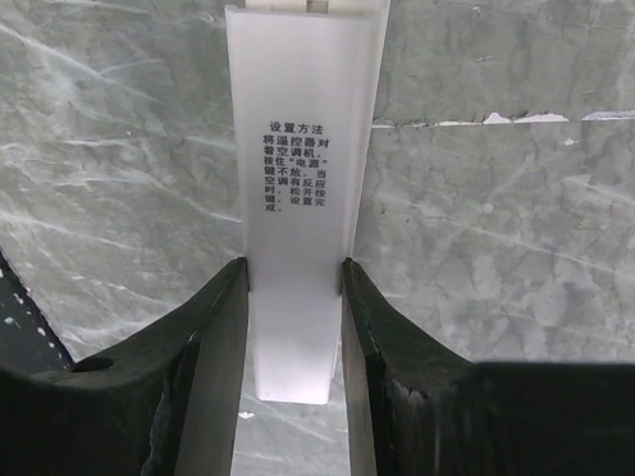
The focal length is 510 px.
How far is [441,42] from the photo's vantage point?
0.411 ft

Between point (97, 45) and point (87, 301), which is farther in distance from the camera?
point (87, 301)

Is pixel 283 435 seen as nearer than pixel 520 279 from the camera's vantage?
No

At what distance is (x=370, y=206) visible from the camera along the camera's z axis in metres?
0.164

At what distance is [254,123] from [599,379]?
91mm

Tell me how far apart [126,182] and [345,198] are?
0.249ft

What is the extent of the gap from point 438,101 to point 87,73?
96 millimetres

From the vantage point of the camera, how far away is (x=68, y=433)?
1.76 inches

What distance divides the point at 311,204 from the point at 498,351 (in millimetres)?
136

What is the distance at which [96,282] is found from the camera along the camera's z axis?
0.638ft

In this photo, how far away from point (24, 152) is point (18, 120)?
0.012 metres

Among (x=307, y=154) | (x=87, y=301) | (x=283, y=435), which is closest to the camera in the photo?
(x=307, y=154)

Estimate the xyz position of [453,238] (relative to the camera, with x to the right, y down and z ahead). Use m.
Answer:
(0.047, 0.000, 0.174)

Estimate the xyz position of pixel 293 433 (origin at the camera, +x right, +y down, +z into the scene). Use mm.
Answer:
(-13, 106, 280)

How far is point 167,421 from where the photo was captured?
0.064 metres

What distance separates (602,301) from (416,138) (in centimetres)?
10.9

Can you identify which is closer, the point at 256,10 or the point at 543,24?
the point at 256,10

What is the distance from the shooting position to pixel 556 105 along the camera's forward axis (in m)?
0.137

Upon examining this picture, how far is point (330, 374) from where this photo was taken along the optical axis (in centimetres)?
18.6

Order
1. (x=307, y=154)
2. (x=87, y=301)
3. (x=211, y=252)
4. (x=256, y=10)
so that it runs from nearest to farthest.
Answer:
(x=256, y=10) < (x=307, y=154) < (x=211, y=252) < (x=87, y=301)

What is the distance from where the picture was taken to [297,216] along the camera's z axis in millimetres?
131

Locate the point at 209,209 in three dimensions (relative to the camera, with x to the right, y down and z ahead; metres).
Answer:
(-0.036, -0.010, 0.167)

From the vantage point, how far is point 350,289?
12.1 centimetres
